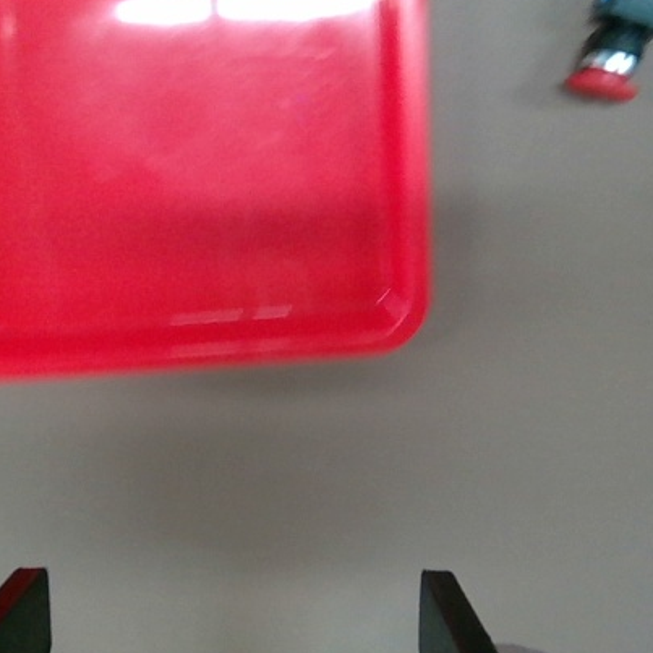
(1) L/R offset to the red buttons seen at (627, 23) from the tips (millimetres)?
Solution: right by 203
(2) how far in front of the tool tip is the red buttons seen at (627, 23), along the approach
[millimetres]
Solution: 198
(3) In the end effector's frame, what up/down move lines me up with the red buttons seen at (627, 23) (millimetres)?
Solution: up by 223
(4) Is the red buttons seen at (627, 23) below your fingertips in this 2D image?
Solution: no
